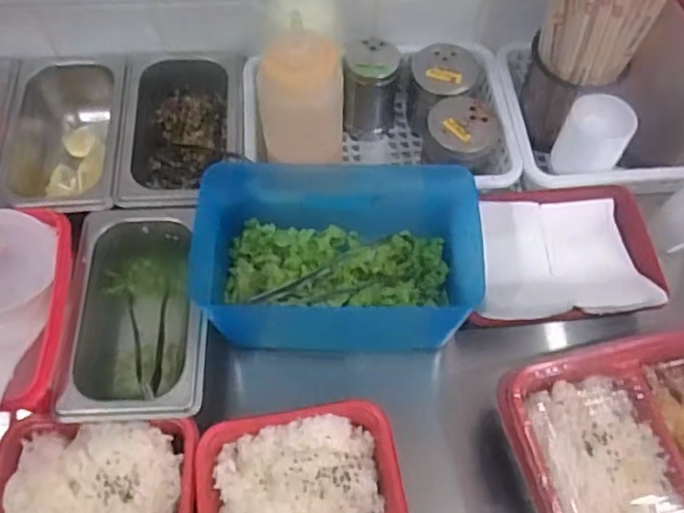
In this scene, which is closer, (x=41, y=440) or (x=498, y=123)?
(x=41, y=440)

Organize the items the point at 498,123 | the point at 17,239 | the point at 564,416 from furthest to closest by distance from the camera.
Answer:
the point at 498,123, the point at 17,239, the point at 564,416

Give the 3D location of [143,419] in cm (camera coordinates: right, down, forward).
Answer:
(-14.4, 11.8, 47.7)

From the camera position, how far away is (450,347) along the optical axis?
23.16 inches

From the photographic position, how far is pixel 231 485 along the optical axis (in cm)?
46.6

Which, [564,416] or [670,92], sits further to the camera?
[670,92]

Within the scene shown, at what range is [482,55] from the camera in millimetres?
626

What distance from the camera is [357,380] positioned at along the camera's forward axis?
0.609 metres

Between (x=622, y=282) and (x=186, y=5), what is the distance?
0.456 m

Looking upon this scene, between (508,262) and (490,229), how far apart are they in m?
0.034

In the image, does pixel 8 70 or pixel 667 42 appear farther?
pixel 8 70

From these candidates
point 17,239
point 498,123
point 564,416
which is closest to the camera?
point 564,416

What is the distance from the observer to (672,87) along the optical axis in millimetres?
563

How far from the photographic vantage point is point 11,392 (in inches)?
17.55

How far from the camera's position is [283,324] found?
1.773ft

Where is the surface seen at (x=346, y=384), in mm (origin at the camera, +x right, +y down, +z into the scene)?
(4, 120, 610)

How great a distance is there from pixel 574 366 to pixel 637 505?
9.4 centimetres

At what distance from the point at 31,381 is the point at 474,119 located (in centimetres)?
41.2

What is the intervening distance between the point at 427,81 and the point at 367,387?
0.290 metres

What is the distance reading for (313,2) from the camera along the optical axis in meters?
0.513

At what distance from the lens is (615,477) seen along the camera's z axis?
0.424m

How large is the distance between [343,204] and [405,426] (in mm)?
210

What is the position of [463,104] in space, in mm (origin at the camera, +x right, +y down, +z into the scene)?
(110, -138, 583)
